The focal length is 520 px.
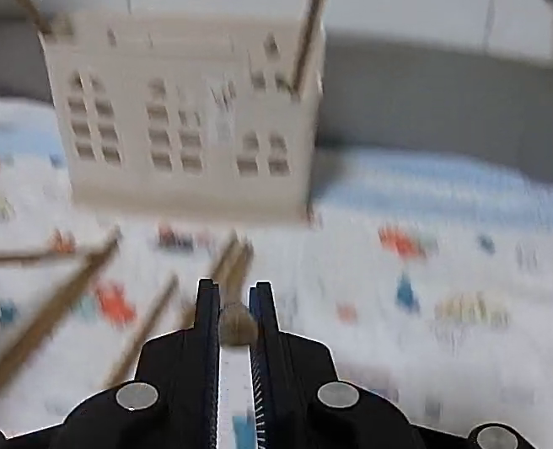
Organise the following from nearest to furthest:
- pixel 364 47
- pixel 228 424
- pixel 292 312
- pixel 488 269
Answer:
1. pixel 228 424
2. pixel 292 312
3. pixel 488 269
4. pixel 364 47

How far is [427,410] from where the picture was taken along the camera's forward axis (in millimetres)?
277

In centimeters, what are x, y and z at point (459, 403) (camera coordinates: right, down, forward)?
(10.8, 10.7, 28.0)

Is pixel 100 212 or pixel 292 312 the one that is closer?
pixel 292 312

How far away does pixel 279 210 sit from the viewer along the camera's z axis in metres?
0.392

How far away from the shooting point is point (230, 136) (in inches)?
13.73

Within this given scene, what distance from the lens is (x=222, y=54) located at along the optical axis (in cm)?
30.7

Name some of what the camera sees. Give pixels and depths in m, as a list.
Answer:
- holder (187, 125): 0.343 m

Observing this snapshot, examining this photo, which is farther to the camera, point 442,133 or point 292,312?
point 442,133

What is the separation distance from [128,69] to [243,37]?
9.3 cm

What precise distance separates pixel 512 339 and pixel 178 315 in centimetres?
22.1

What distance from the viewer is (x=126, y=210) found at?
0.394 m

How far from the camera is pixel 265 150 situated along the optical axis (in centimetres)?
35.8

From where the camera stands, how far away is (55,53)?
31.5cm

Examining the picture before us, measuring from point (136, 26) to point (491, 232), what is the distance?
32.7 centimetres

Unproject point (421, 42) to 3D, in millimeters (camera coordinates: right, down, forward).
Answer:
(131, -158, 429)

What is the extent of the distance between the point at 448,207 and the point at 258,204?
166 millimetres

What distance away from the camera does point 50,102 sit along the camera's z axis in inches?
18.79
